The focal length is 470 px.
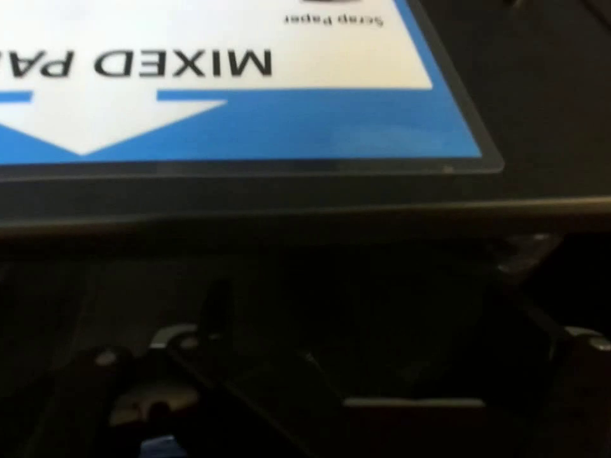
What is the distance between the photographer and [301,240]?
0.517ft

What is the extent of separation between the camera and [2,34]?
0.608 ft

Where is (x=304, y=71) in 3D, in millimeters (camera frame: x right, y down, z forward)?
(-1, -65, 193)

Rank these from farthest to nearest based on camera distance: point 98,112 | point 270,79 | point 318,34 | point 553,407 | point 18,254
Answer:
point 318,34 → point 270,79 → point 98,112 → point 18,254 → point 553,407

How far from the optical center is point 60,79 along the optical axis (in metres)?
0.173

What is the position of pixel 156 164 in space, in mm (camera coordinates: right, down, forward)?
(-50, -22, 153)

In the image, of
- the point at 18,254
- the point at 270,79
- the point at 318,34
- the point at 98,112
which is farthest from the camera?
the point at 318,34

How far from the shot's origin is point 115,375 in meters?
0.097

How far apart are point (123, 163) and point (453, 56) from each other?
0.489ft

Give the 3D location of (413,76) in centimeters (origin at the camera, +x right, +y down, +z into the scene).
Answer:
(4.5, -6.4, 19.9)

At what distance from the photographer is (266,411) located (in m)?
0.084

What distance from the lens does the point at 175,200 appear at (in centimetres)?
14.7

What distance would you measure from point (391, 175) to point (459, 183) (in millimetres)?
24

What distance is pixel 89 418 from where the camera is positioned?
0.085m

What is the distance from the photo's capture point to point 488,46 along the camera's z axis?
8.67 inches

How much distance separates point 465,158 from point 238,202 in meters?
0.085

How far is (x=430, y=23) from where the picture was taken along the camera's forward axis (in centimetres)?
22.7

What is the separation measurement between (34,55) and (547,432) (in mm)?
206

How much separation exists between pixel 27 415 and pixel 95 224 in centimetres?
32.7

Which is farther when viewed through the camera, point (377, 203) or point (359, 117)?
point (359, 117)

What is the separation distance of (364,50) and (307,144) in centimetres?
6.6

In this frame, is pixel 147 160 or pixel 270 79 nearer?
pixel 147 160

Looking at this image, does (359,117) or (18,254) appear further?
(359,117)
